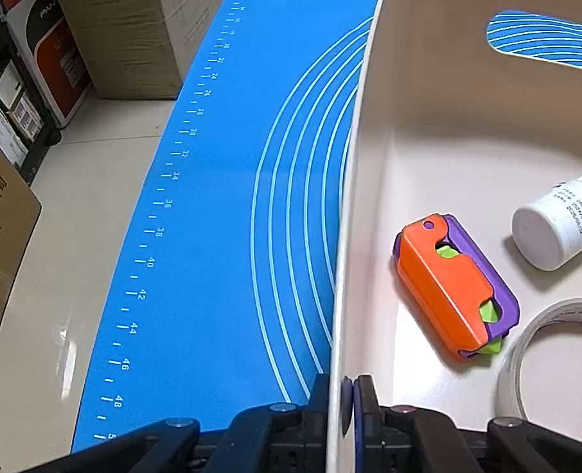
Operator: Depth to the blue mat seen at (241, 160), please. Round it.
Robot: Roughly 0.30 m.
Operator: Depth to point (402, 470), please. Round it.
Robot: Roughly 0.09 m.
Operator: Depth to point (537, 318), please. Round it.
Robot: Roughly 0.20 m.
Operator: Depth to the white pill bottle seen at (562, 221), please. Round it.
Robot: Roughly 0.21 m.
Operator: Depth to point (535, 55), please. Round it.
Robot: Roughly 0.34 m.
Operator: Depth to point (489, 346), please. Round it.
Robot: Roughly 0.20 m.
